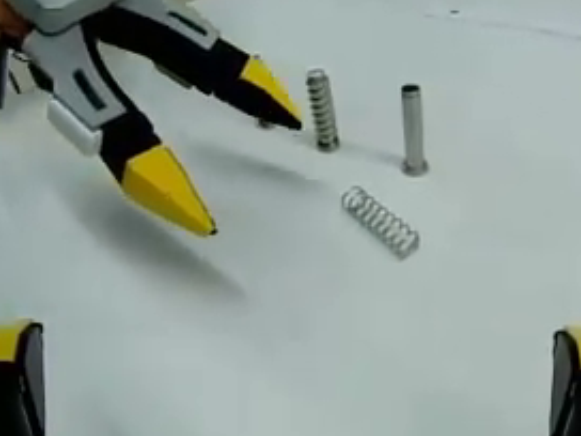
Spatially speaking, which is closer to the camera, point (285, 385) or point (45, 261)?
point (285, 385)

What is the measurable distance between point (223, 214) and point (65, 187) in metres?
0.159

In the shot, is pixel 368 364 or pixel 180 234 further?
pixel 180 234

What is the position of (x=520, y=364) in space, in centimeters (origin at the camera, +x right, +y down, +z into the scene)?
(9.7, 6.7, 17.1)

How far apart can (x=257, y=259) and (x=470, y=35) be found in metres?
0.335

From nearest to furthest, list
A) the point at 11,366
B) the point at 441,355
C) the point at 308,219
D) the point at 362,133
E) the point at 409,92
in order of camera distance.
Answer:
the point at 11,366 → the point at 441,355 → the point at 409,92 → the point at 308,219 → the point at 362,133

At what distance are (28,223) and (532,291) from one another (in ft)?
1.131

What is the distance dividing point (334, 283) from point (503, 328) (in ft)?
0.284

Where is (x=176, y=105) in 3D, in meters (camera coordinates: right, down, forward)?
(-0.111, -0.106, 0.415)

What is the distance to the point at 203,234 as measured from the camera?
7.98 inches

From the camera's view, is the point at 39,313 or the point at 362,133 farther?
the point at 362,133

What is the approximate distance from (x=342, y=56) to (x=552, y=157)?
0.242 m

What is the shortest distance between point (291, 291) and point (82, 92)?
0.465ft

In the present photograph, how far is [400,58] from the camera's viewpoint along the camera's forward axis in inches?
15.75

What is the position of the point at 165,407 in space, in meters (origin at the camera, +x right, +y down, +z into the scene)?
(-0.056, 0.089, 0.191)

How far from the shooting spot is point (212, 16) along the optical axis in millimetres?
635

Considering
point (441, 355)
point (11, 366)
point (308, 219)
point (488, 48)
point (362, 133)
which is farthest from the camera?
point (488, 48)

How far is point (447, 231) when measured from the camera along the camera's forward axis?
0.237m

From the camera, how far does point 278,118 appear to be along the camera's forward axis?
253mm

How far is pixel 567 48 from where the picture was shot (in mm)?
362

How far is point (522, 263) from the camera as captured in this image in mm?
209

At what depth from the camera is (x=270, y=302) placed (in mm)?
227

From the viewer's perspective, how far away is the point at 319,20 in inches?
20.74
